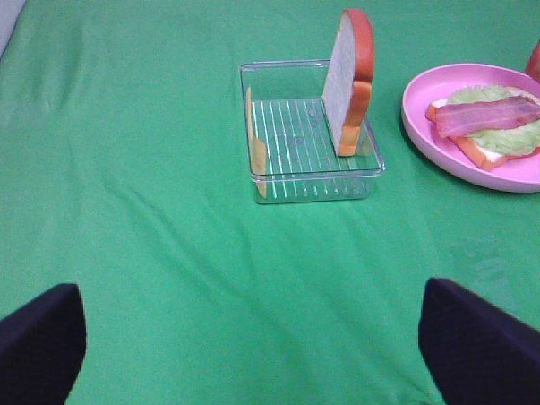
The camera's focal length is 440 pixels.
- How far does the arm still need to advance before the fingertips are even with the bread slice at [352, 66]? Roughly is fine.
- 0.35 m forward.
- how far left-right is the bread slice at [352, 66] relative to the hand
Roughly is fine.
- Roughly 0.10 m to the right.
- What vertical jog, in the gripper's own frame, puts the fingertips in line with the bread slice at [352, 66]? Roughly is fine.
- A correction of 0.04 m up.
